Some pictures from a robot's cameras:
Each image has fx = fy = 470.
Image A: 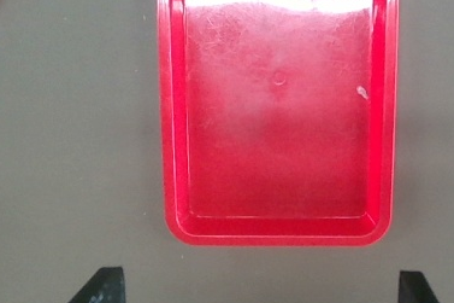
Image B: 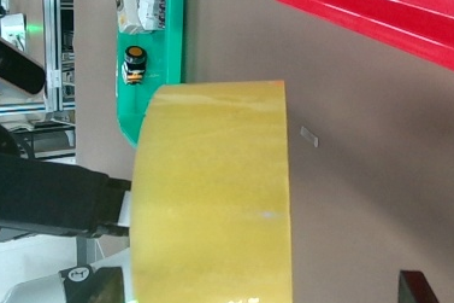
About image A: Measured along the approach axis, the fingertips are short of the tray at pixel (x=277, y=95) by 15.5 in.
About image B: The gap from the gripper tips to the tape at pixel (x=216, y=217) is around 1.2 in.
